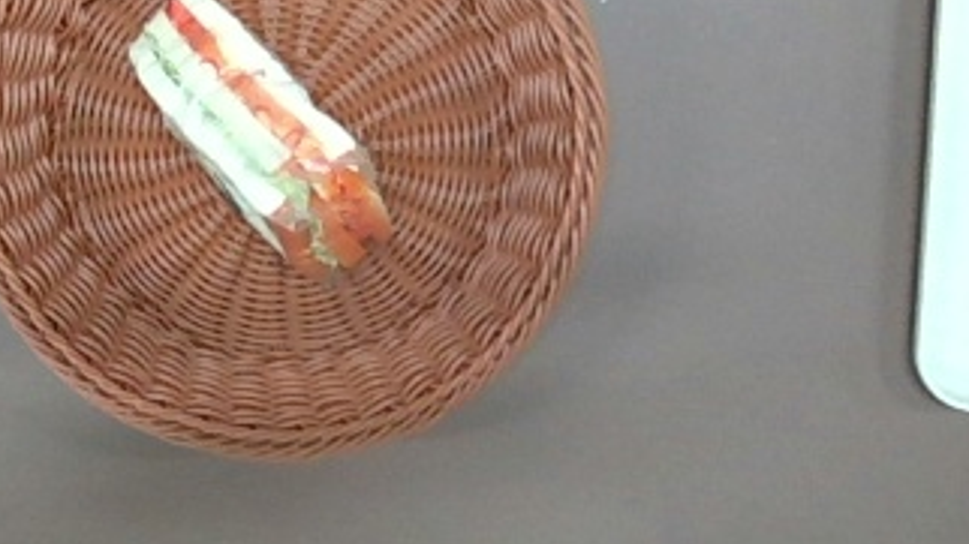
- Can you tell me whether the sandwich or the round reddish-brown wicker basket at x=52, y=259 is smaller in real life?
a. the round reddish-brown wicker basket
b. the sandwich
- b
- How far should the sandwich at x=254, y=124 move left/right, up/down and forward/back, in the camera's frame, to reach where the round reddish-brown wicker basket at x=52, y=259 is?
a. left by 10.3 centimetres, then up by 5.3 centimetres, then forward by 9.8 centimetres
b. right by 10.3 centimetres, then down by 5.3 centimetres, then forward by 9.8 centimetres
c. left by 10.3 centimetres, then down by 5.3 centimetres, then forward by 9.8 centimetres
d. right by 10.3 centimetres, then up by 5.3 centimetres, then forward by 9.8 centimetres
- c
